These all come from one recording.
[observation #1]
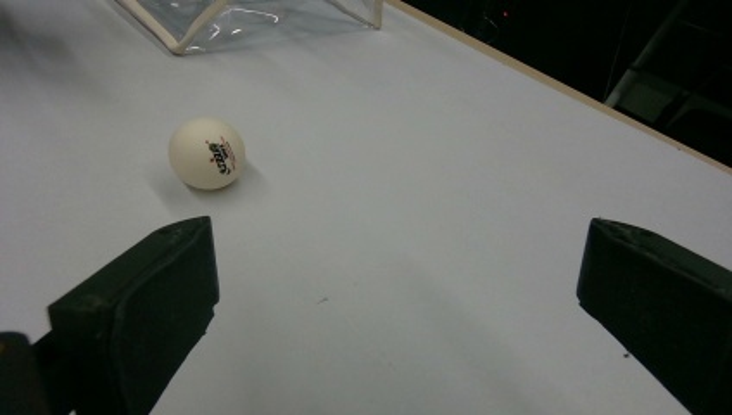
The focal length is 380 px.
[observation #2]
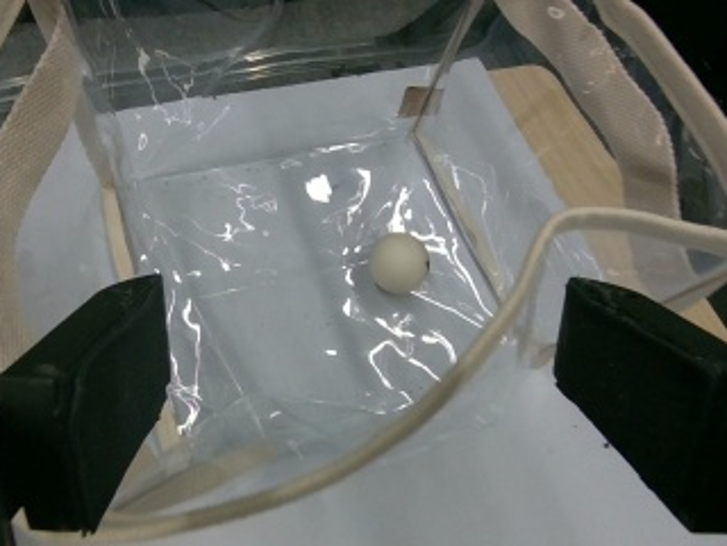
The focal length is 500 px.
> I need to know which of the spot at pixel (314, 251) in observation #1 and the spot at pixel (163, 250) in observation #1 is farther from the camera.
the spot at pixel (314, 251) in observation #1
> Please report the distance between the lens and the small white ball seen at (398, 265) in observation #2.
13.5 in
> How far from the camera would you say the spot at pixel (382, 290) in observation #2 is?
13.5 in
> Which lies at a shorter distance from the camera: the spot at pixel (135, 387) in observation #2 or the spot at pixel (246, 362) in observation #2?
the spot at pixel (135, 387) in observation #2
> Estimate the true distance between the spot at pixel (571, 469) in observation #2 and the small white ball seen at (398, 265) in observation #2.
6.6 in
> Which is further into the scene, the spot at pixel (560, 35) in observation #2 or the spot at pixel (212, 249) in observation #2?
the spot at pixel (212, 249) in observation #2
